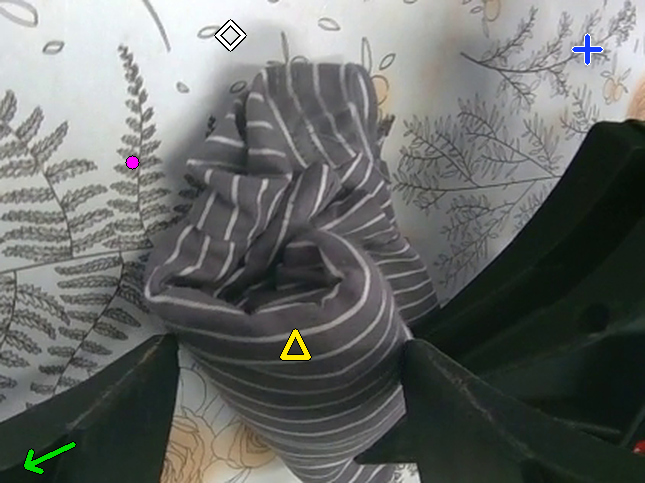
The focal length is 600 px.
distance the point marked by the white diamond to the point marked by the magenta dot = 40 mm
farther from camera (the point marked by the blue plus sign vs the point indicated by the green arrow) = the point marked by the blue plus sign
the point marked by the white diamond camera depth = 150 mm
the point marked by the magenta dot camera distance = 142 mm
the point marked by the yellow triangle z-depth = 139 mm
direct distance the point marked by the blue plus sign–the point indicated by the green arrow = 265 mm
